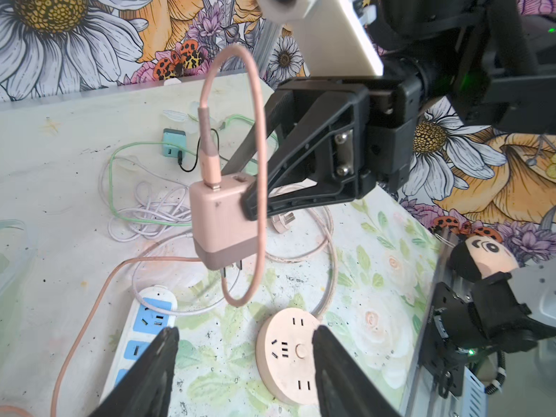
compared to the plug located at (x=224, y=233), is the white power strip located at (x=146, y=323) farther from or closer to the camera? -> farther
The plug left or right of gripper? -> left
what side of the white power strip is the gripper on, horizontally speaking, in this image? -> right
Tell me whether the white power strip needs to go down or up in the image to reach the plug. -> up
